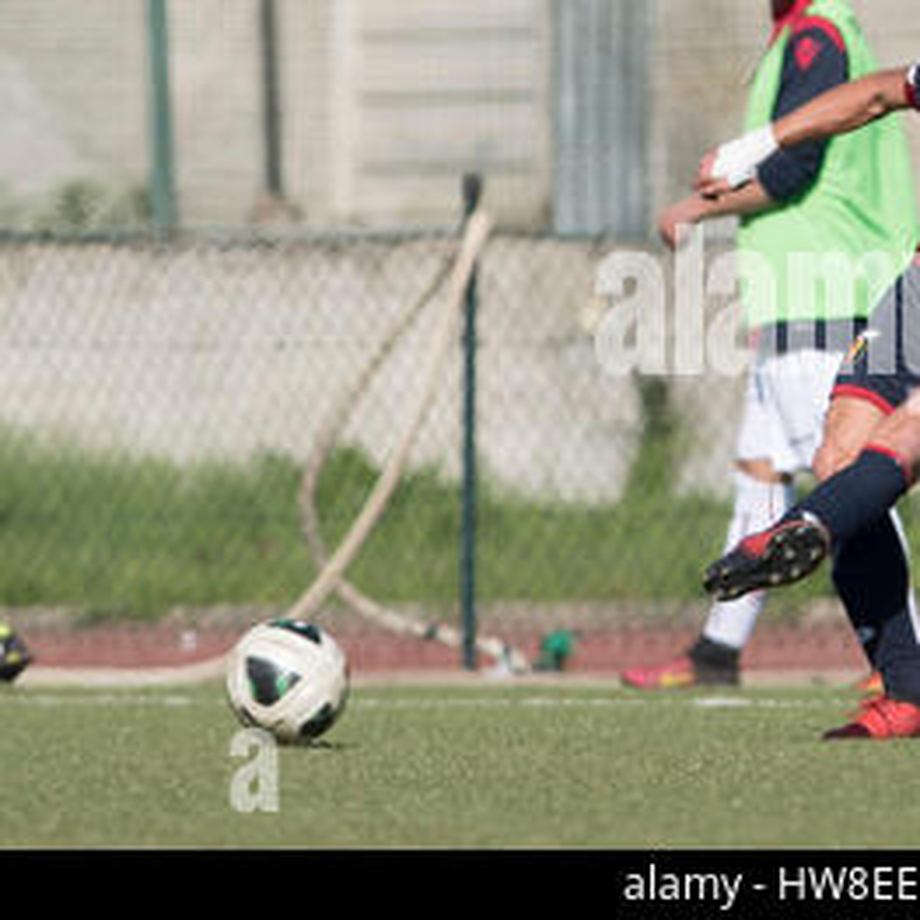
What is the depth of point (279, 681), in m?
15.29
